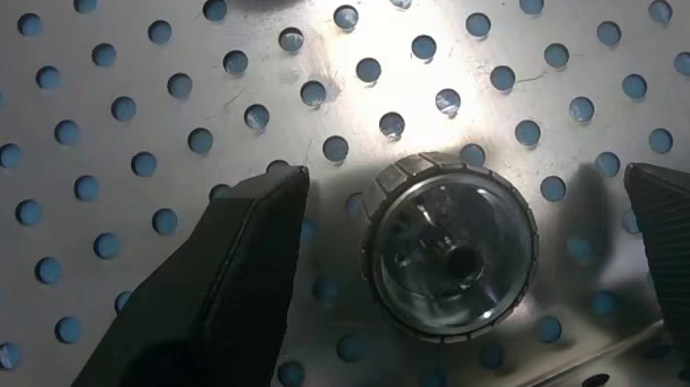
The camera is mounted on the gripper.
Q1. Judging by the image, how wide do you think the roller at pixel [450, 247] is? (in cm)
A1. 3.1

